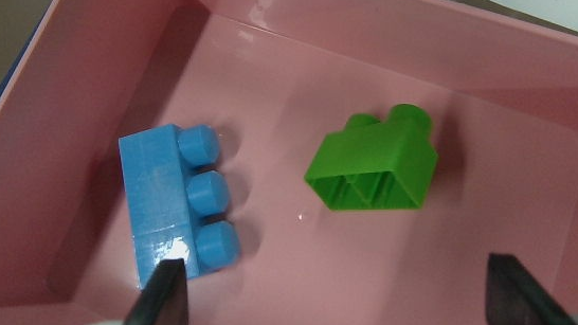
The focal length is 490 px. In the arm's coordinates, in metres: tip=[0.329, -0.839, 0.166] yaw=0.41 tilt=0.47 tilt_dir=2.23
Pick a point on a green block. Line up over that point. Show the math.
Green block: pixel (374, 164)
Where the gripper would land: (351, 266)
Error right in the image ≈ 0.017 m
Error up in the image ≈ 0.052 m
Image right, in the arm's axes = (cos(yaw), sin(yaw)) = (cos(0.41), sin(0.41)) = (0.917, 0.399)
Image up, in the arm's axes = (-sin(yaw), cos(yaw)) = (-0.399, 0.917)
Move = error right · image right + error up · image up = 0.017 · (0.917, 0.399) + 0.052 · (-0.399, 0.917) = (-0.005, 0.054) m
Target = tip + move = (0.329, -0.839) + (-0.005, 0.054) = (0.324, -0.785) m
Distance to move = √((-0.005)² + 0.054²) = 0.054 m
Already lined up (within 0.02 m)? 0.054 ≥ 0.02, so no
